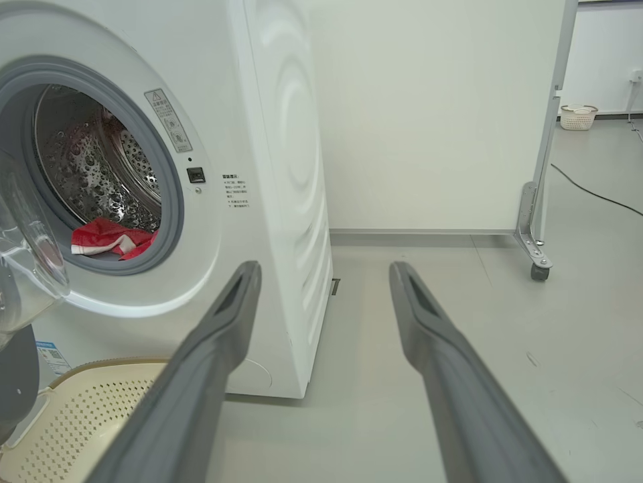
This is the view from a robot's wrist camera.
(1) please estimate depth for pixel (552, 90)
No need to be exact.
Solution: Roughly 0.91 m
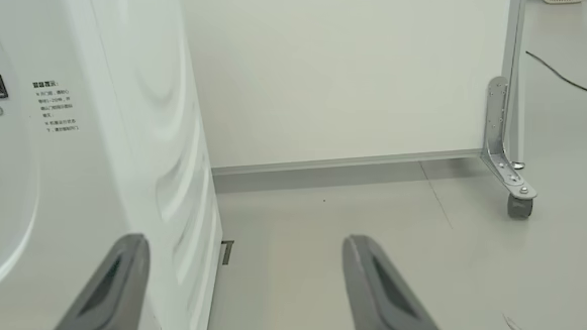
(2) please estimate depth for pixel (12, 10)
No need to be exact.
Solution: Roughly 0.38 m
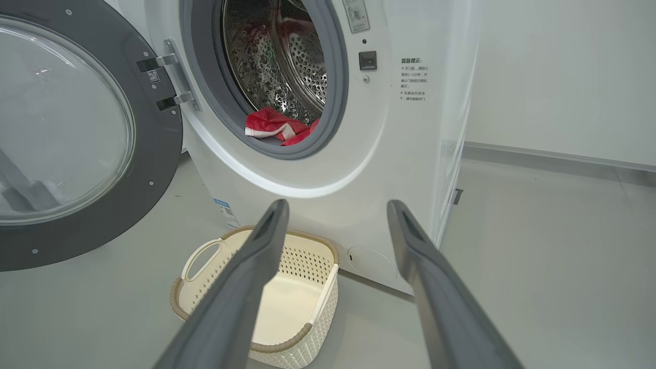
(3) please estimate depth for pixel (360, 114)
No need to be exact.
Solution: Roughly 0.36 m
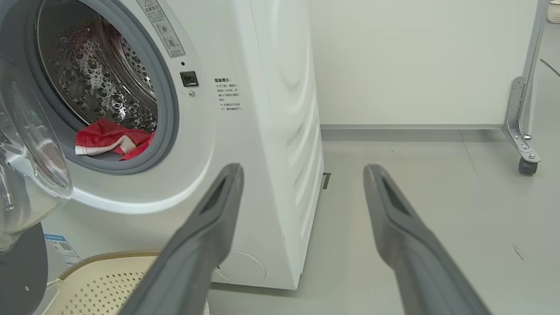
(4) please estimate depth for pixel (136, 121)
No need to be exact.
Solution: Roughly 0.69 m
